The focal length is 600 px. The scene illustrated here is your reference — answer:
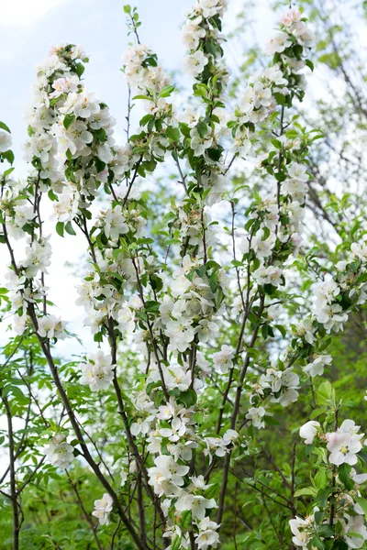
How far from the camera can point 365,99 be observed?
7.30 metres

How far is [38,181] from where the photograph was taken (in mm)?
2307

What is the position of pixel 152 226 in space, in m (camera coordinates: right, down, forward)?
(-0.36, -0.56, 7.00)

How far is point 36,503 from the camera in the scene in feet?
12.9

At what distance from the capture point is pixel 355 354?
271 inches

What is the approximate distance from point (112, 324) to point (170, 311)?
0.22 m

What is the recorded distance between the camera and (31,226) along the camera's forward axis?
230cm

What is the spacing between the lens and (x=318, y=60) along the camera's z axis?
7.40 metres

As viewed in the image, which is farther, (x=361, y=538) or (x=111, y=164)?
(x=111, y=164)

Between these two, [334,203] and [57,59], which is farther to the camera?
[334,203]

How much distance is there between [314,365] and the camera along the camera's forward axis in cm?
243

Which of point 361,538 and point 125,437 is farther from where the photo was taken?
point 125,437

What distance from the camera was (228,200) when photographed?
2.63 m

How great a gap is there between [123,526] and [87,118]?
2.07 m

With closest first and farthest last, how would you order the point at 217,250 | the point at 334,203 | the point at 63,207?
the point at 63,207 → the point at 334,203 → the point at 217,250

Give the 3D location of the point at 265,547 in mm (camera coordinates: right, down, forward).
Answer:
(355, 1181, 2602)

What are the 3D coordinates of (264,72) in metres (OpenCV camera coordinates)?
(0.36, -0.89, 2.64)

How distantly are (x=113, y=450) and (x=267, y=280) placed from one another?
3.43 m

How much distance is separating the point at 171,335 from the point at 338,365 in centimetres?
465

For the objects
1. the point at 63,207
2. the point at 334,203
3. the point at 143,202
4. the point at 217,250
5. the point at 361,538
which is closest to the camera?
the point at 361,538

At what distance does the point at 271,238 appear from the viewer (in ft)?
8.32

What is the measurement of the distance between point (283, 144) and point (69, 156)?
123 centimetres

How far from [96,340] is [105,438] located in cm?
366
